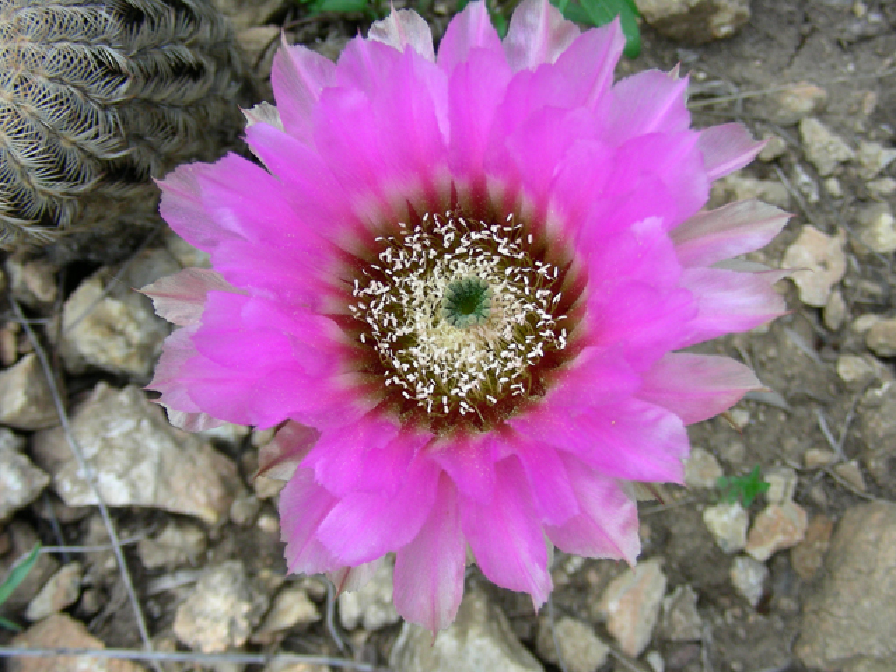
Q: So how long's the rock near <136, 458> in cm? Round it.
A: 4 cm
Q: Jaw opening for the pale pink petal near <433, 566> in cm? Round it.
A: 1 cm
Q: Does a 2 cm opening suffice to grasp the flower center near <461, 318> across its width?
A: No
